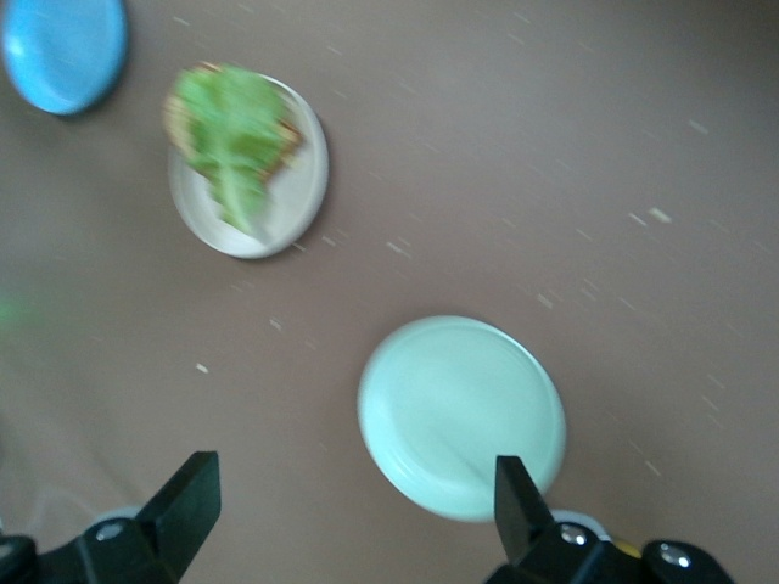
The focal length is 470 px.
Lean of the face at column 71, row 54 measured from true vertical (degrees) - 87°
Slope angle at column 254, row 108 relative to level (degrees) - 31°
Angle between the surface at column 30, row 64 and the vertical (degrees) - 58°
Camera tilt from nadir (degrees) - 20°
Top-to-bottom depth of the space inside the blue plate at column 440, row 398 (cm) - 2.1 cm
